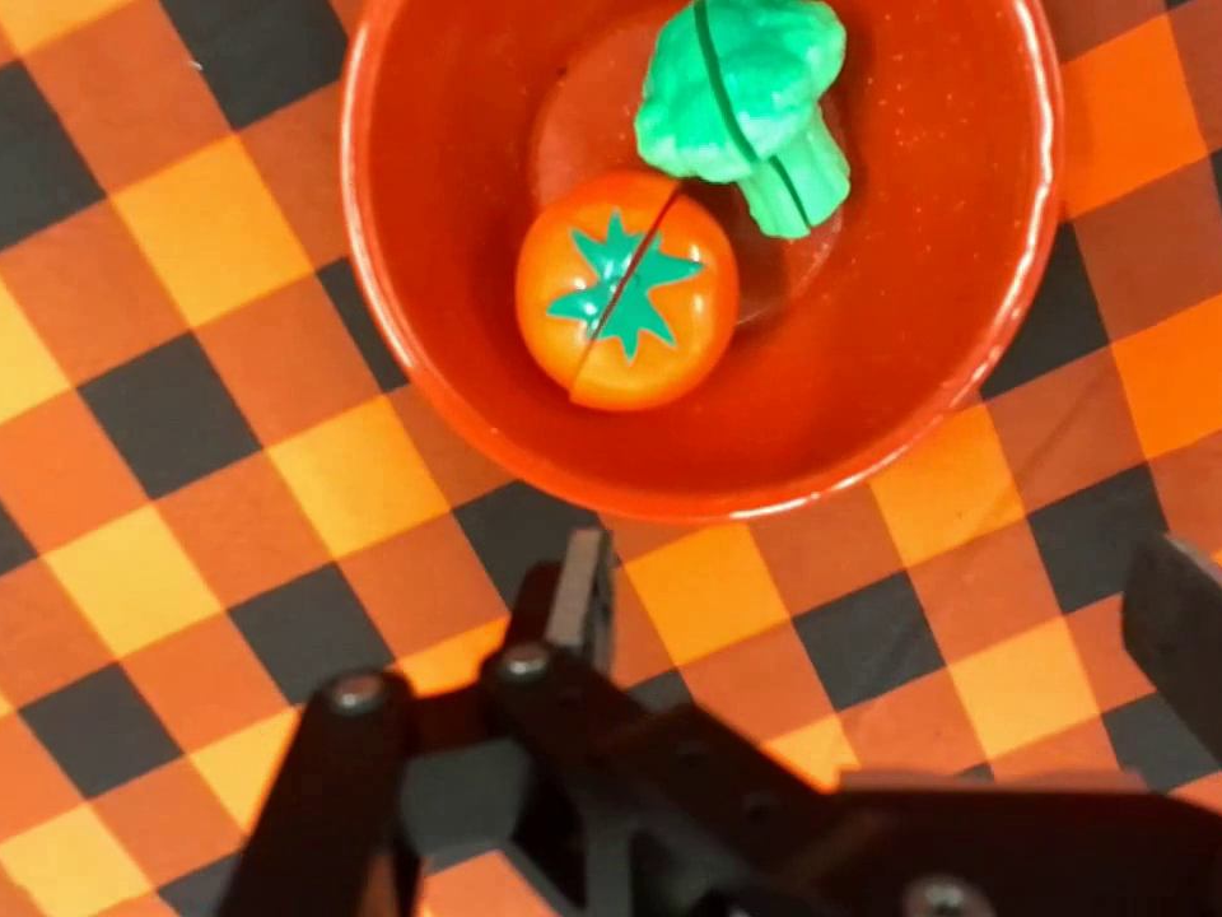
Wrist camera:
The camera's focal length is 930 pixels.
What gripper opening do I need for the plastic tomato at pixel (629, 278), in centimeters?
5.9
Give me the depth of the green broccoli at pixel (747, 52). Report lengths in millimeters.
206
